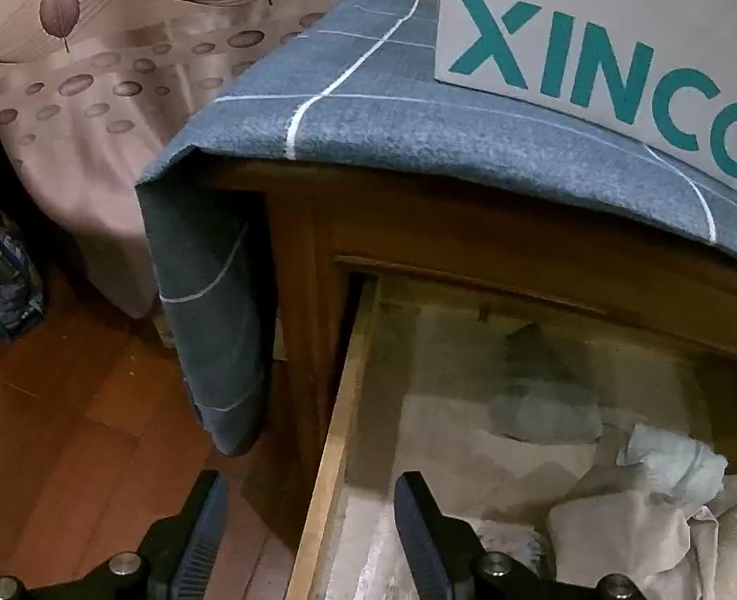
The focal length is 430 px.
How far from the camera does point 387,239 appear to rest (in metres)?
0.194

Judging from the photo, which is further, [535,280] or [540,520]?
[540,520]

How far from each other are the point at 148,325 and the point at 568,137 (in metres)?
0.725

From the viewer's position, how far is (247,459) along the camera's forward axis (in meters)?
0.534

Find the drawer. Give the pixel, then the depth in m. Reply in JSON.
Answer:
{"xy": [324, 512], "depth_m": 0.189}

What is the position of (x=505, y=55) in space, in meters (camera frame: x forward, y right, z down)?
(0.146, 0.057, -0.098)

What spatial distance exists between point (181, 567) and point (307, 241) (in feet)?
0.512

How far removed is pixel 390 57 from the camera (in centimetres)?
18.6

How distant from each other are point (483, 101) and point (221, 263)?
0.133 meters

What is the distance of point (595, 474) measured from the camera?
10.13 inches

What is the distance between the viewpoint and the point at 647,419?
31.1 centimetres

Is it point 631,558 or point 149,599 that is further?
point 631,558

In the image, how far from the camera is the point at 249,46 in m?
0.437

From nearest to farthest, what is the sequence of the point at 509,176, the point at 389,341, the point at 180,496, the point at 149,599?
the point at 149,599 → the point at 509,176 → the point at 389,341 → the point at 180,496

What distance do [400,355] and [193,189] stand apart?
0.225 m

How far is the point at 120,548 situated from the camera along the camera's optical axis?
42.3cm

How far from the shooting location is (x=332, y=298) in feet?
0.769

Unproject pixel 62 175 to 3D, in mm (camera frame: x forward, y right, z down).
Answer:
(467, -407, -189)
